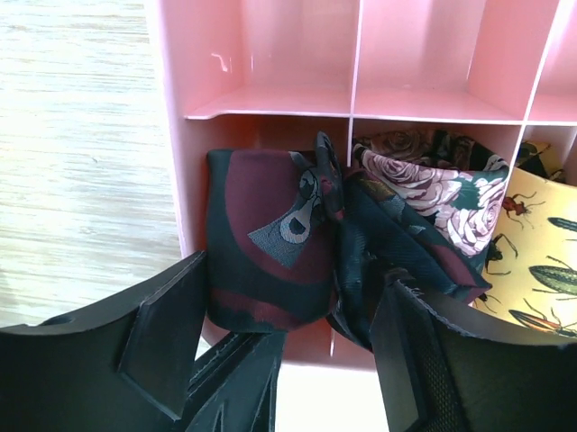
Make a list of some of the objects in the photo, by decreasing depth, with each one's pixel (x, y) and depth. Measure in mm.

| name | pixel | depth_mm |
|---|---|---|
| pink plastic organizer box | [239, 74] | 178 |
| dark folded fabric | [273, 216] | 124 |
| rose print fabric | [450, 179] | 114 |

